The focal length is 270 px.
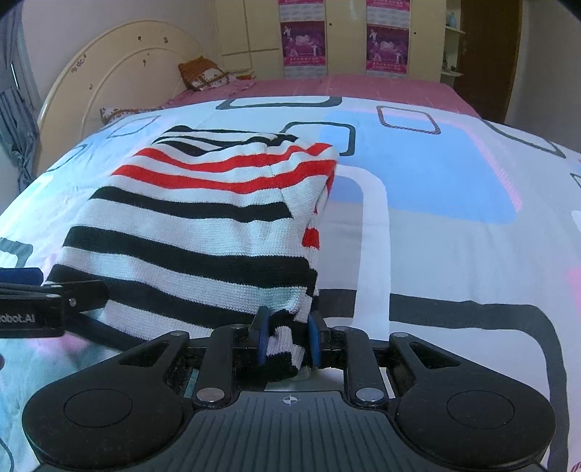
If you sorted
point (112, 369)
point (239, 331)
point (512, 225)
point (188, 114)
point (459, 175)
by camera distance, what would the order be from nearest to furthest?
point (112, 369) < point (239, 331) < point (512, 225) < point (459, 175) < point (188, 114)

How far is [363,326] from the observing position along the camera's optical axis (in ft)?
0.53

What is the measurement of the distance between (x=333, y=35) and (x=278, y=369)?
2570 millimetres

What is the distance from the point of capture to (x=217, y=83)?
1.57 metres

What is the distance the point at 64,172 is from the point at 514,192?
73.1 centimetres

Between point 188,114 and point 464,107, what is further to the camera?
point 464,107

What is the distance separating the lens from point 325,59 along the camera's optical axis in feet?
6.43

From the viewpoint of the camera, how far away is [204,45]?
1.65 meters

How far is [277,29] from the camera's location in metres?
1.78

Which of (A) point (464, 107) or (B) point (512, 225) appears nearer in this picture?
(B) point (512, 225)

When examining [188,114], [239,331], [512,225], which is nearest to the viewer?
[239,331]

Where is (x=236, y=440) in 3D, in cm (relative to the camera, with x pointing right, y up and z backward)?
(-1.0, -3.7, -4.3)

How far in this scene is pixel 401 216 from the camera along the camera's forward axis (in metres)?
0.23

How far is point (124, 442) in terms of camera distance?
0.04m

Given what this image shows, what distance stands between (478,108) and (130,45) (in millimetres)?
3358

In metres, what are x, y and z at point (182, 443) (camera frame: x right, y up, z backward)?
(-0.020, -0.037, -0.040)

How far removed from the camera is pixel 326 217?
23.3 cm

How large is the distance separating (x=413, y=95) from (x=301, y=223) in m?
1.55

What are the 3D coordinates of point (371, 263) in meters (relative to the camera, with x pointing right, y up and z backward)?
(0.060, -0.009, -0.193)

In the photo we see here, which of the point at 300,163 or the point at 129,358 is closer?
the point at 129,358

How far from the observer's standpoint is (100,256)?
0.15m

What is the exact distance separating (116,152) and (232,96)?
1.40 metres

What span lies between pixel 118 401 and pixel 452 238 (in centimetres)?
24.6
